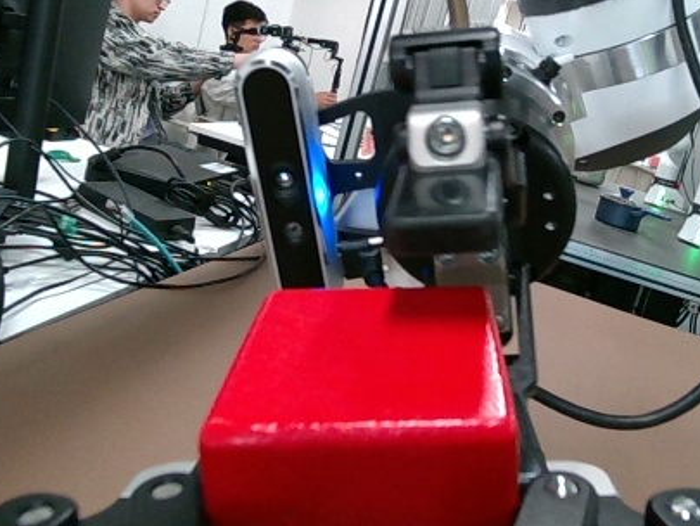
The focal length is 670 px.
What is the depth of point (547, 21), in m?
0.367
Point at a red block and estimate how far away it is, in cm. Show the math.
Location: (360, 455)
Endpoints: (203, 434), (515, 434)
Size in pixels = 515 − 203 = 312 px
Real size ≈ 5.0 cm
Distance from the camera = focal length × real size ÷ size in pixels = 670 × 5.0 ÷ 312 = 10.7 cm
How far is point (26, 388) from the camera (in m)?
0.540
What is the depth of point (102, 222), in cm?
90.3
